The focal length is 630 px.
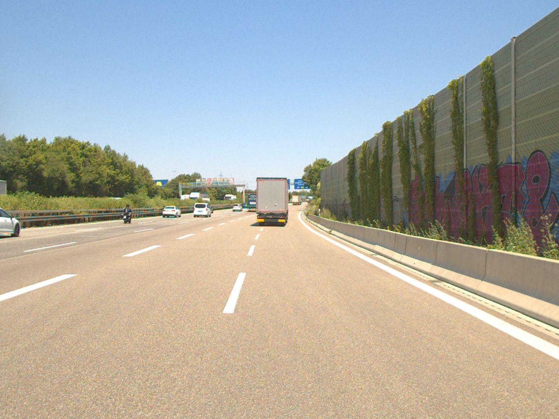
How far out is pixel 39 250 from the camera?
23.6 m

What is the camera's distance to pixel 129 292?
12.0 meters

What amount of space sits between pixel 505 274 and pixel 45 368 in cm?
781

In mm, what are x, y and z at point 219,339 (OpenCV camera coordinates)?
(-709, 1471, 7553)

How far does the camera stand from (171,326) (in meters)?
8.43

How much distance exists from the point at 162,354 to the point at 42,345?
4.93ft

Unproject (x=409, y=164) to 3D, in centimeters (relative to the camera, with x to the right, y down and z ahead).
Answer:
(557, -184, 2700)

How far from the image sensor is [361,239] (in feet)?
90.8

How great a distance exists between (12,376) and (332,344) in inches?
132

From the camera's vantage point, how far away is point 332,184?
5895 cm

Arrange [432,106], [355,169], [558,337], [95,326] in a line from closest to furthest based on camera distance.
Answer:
[558,337] → [95,326] → [432,106] → [355,169]

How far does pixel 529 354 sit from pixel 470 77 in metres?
13.6

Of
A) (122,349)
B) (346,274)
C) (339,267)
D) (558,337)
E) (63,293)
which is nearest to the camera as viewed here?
(122,349)

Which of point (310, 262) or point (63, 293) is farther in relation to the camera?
point (310, 262)

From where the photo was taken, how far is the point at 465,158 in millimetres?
19503

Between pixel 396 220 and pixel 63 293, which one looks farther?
pixel 396 220

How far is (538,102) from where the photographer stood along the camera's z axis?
46.4 feet

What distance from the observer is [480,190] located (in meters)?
18.2

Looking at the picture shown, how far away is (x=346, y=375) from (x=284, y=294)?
18.9 ft

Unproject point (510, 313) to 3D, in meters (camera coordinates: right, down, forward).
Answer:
(3.52, 1.52, 9.59)

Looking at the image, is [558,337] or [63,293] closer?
[558,337]

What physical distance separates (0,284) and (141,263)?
513cm

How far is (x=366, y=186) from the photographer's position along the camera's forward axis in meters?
38.9
